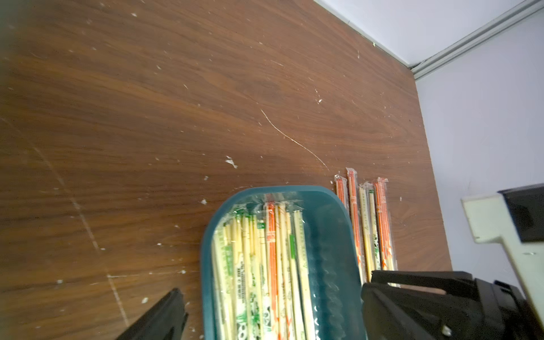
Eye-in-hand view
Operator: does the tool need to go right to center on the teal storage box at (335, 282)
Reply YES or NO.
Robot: YES.
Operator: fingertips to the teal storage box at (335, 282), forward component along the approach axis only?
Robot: Approximately 8.6 cm.
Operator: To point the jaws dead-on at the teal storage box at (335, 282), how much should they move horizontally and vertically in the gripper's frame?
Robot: Right: 7.3 cm and down: 10.8 cm.
